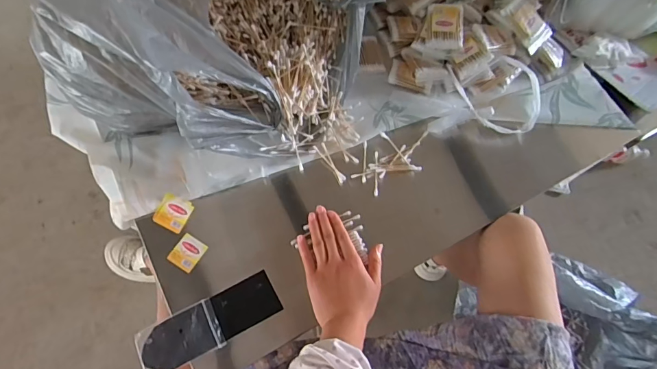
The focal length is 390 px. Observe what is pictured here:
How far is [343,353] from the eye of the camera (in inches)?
16.34

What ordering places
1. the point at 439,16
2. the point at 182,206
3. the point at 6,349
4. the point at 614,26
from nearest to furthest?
the point at 182,206
the point at 439,16
the point at 614,26
the point at 6,349

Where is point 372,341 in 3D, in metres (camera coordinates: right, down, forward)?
(0.067, 0.236, 0.592)

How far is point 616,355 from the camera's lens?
93.9cm

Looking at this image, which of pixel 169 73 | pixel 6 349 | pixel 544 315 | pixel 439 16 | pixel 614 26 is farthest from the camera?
pixel 6 349

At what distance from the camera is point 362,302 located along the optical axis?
51.5 cm

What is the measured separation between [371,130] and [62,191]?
37.81 inches

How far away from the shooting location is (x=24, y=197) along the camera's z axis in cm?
111.5

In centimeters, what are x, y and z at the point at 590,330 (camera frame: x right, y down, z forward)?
(69.2, 38.7, 104.1)

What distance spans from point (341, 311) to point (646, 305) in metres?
1.110

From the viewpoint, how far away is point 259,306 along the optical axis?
54.0 centimetres

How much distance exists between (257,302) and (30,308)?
0.799 meters

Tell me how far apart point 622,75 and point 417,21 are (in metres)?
0.394

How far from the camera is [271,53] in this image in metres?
0.591

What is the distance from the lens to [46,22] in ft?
1.536

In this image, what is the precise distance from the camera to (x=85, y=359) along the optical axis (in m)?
0.952

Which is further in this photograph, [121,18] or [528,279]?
[528,279]

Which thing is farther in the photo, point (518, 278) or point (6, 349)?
point (6, 349)

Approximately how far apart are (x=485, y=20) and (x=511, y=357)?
55.3cm

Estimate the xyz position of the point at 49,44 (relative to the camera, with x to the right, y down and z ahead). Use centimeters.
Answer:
(-33.7, -16.9, 47.5)

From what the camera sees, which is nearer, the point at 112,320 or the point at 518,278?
the point at 518,278

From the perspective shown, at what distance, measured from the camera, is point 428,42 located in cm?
65.8

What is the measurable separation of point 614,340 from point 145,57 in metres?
1.168
